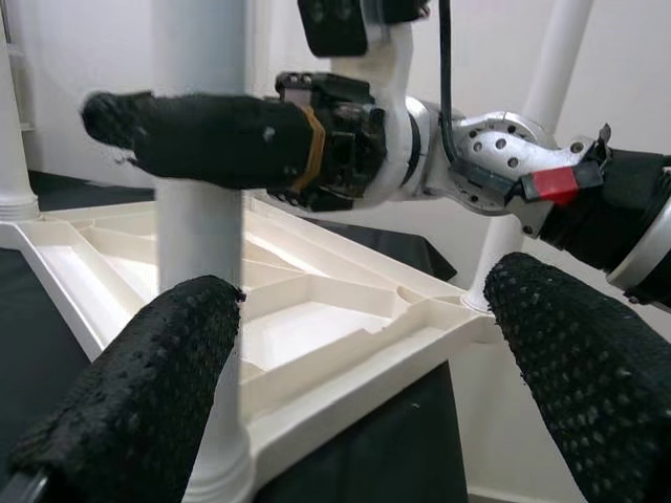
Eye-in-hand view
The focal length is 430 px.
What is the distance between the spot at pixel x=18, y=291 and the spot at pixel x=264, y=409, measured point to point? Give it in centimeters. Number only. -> 27.5
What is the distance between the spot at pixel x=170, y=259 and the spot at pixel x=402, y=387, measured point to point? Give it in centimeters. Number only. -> 23.6
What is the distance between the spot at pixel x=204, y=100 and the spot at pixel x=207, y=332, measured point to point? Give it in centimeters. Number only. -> 6.9
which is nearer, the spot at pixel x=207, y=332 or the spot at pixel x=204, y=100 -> spot at pixel x=207, y=332
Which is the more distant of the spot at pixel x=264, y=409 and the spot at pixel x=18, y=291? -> spot at pixel x=18, y=291
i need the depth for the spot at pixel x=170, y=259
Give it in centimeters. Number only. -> 16.4
